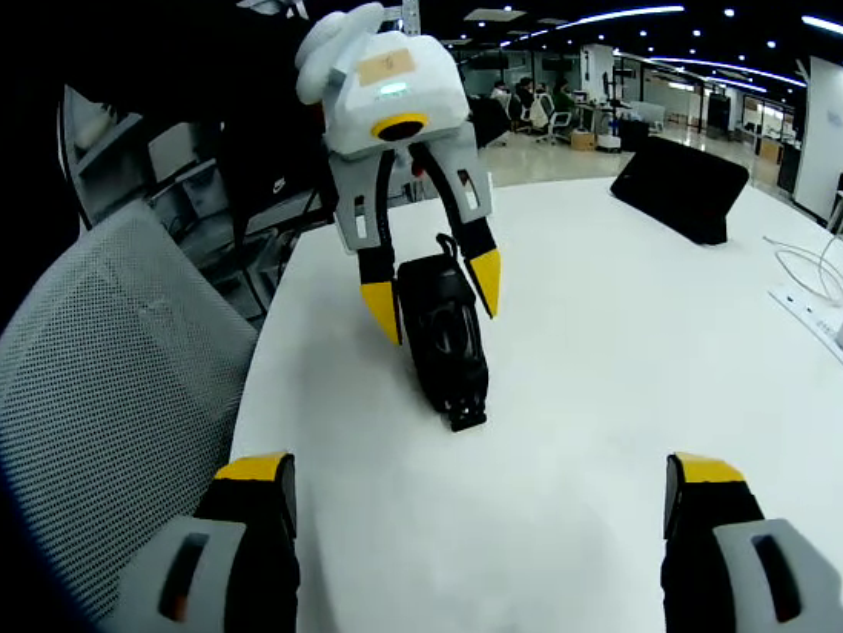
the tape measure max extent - 4.3 inches
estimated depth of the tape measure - 7.3 inches
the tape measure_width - 1.7 inches
